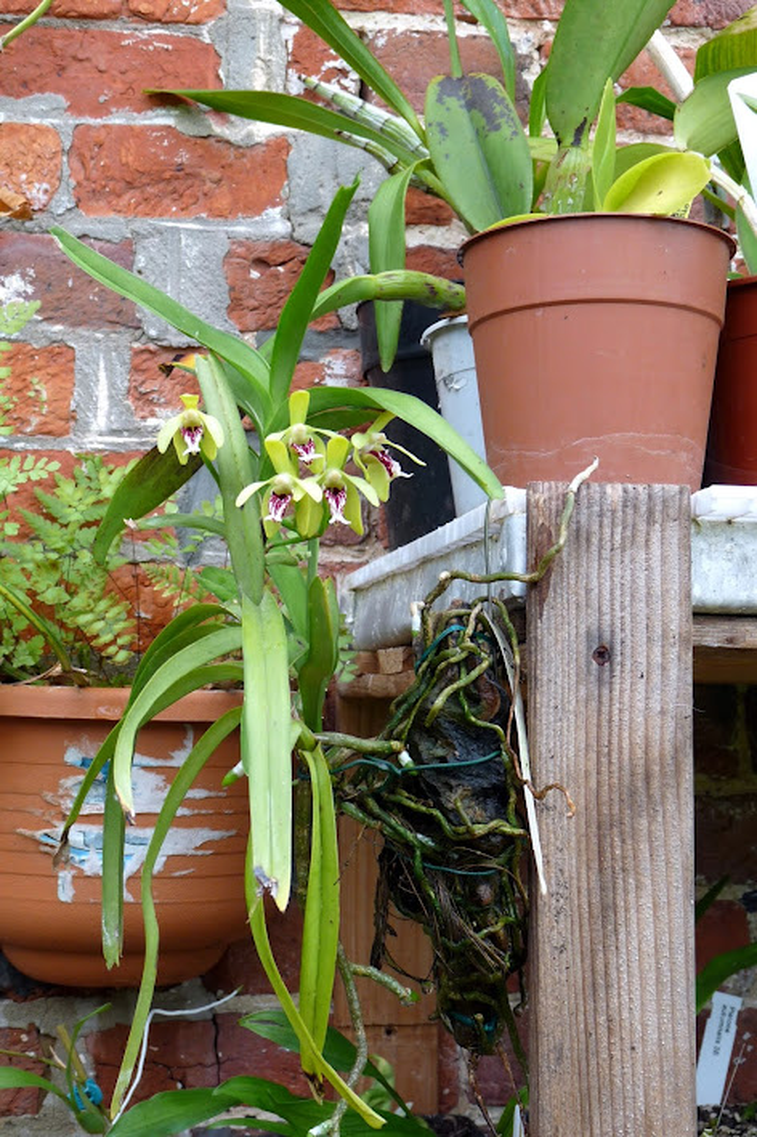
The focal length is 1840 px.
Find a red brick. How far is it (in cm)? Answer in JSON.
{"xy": [174, 173], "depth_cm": 172.9}
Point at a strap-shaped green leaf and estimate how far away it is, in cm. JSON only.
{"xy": [146, 887], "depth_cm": 122.8}
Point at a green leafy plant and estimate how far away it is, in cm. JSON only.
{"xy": [259, 629], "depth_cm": 122.8}
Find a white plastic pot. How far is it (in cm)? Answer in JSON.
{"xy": [457, 400], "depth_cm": 150.6}
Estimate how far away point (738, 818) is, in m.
1.774
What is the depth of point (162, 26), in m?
1.730
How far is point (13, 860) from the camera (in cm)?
150.4
